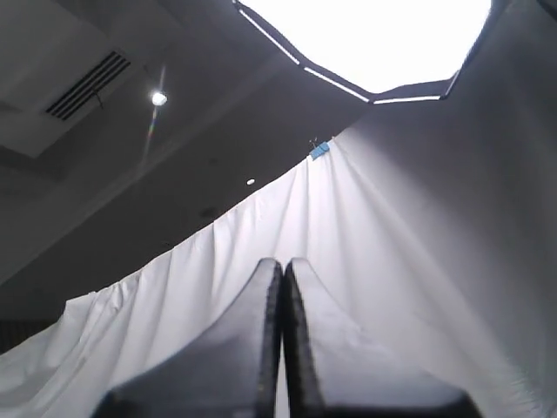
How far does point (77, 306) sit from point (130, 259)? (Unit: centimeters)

269.5

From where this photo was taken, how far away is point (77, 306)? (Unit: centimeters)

135.7

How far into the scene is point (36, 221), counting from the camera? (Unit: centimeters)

319.5

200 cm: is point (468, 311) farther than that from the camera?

nope

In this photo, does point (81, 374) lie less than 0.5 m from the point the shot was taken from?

nope

